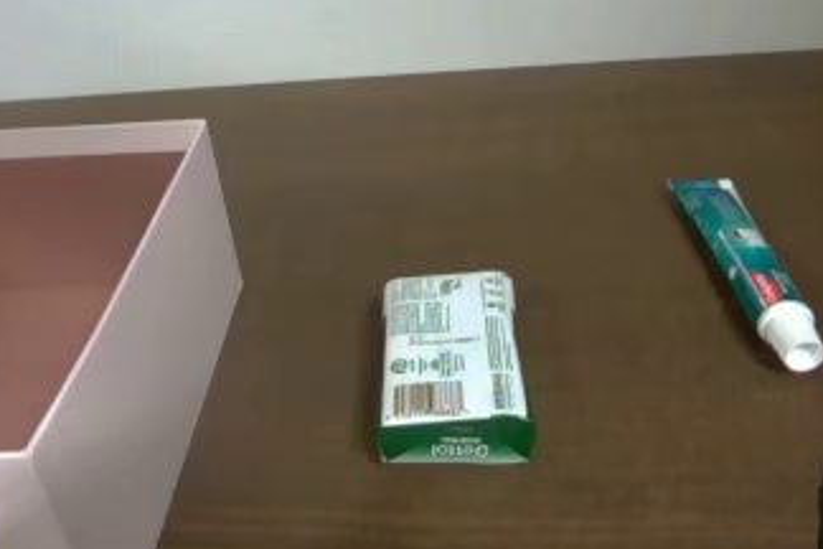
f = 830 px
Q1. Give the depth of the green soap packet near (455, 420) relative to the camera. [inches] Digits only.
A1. 11.4

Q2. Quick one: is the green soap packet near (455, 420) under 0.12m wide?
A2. Yes.

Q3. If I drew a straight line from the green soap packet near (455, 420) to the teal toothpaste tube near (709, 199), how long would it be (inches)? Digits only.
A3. 8.0

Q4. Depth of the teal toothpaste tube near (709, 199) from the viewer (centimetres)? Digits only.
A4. 41.4

